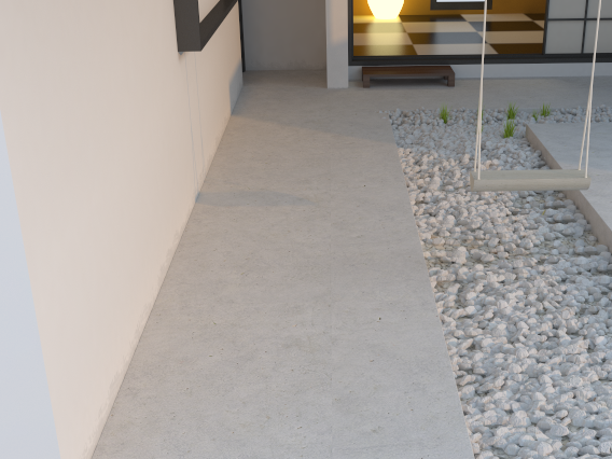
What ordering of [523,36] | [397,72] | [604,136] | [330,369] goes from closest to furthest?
1. [330,369]
2. [604,136]
3. [397,72]
4. [523,36]

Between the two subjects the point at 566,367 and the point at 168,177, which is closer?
the point at 566,367

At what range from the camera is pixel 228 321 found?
3.50 meters

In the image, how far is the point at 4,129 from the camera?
2.10 m

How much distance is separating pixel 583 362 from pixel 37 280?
185 cm

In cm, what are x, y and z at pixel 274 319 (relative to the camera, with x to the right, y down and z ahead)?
(-12, 33, 351)

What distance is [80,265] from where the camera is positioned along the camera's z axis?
264 centimetres

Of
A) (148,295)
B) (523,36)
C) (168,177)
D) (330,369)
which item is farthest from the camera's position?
(523,36)

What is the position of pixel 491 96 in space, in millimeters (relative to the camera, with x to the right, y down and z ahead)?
(1368, -968, 7126)

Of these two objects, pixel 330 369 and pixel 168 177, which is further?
pixel 168 177

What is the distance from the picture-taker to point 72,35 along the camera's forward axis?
2691mm

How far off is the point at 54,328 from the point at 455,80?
5.83m

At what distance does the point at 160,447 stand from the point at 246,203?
89.8 inches

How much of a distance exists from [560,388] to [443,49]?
18.7 ft

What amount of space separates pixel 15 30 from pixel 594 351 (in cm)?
215

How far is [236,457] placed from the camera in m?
2.63

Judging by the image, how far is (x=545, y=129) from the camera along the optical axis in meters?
5.89

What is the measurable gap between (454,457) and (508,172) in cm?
158

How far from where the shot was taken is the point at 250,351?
128 inches

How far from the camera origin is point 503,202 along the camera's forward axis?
16.0 ft

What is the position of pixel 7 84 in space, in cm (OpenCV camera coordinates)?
(-64, -31, 213)

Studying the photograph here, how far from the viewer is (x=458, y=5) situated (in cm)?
1040

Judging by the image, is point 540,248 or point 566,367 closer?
point 566,367
